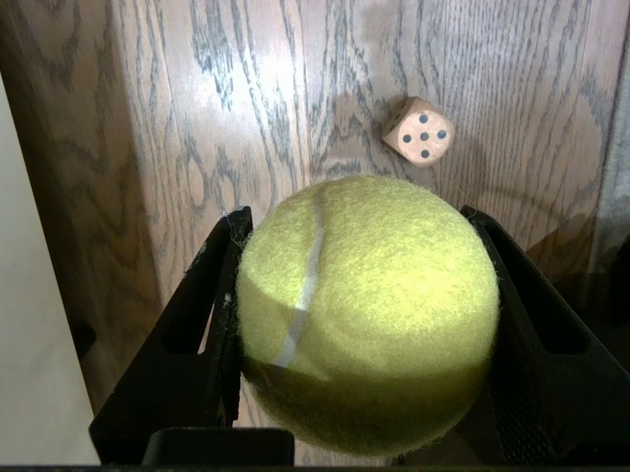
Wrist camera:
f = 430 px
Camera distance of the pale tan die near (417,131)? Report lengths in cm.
36.9 cm
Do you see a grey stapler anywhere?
no
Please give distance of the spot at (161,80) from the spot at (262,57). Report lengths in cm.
9.8 cm
